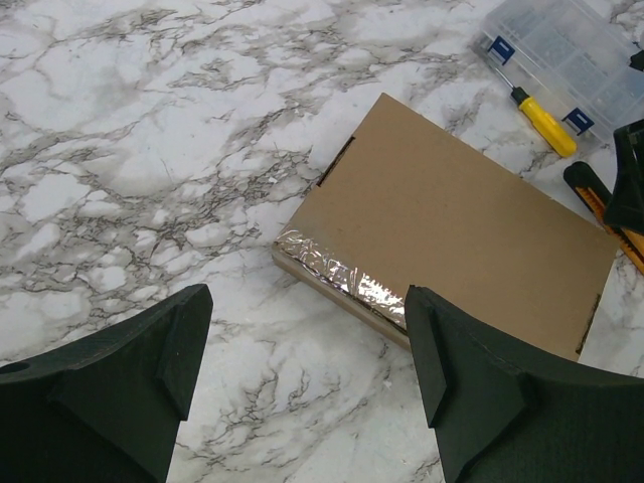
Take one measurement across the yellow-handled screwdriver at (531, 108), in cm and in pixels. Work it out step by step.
Actual size ≈ 14.8 cm
Opposite edges: (488, 61), (572, 154)
Size in pixels = √((572 − 488)² + (154 − 61)²) = 125 px
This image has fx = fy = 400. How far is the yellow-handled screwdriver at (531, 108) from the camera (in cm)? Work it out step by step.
Distance from the camera = focal length × actual size / size in pixels = 400 × 14.8 / 125 = 47.4 cm
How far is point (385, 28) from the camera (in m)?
0.48
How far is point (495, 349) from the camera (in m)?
0.09
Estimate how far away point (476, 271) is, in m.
0.33
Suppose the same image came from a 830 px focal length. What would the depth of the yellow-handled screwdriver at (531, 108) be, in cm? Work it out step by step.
Distance from the camera = focal length × actual size / size in pixels = 830 × 14.8 / 125 = 98.3 cm
